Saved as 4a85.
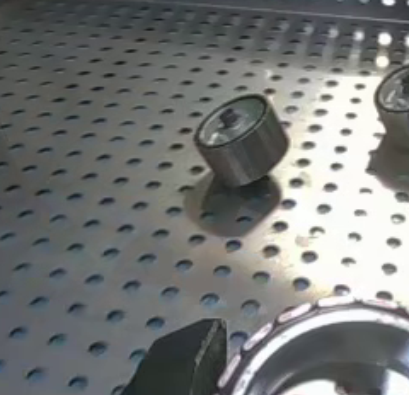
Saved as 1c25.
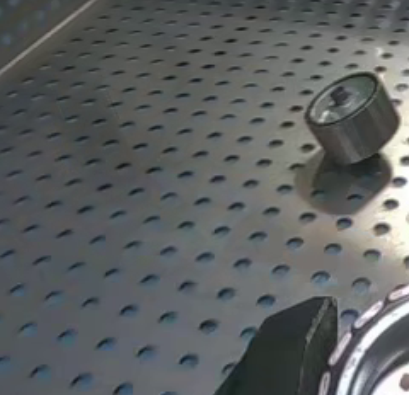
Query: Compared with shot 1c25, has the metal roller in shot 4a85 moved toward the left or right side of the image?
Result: left
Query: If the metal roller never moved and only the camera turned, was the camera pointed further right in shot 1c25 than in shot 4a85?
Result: no
